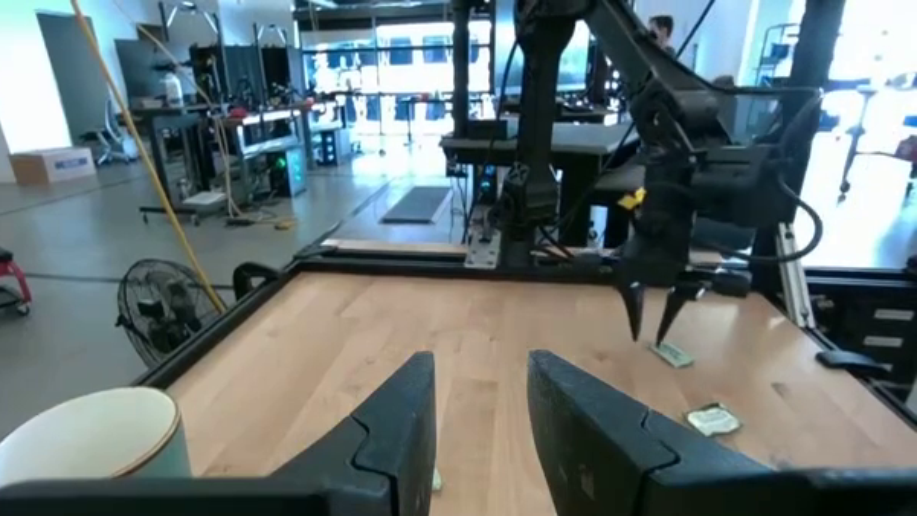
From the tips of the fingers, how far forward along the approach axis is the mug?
0.129 m
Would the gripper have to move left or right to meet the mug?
left
